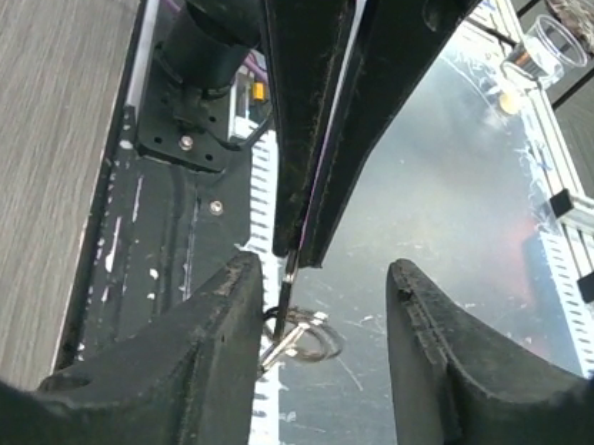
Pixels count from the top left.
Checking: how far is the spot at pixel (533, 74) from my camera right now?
78.3 cm.
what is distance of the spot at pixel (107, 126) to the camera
44.6 cm.
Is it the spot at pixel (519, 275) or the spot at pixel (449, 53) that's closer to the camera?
The spot at pixel (519, 275).
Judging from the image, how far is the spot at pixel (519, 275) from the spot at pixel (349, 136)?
53.3 cm.
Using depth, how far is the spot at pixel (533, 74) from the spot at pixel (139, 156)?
56.0 cm.
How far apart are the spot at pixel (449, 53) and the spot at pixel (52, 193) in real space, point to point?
57.1 cm.
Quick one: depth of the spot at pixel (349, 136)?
13.4 cm.
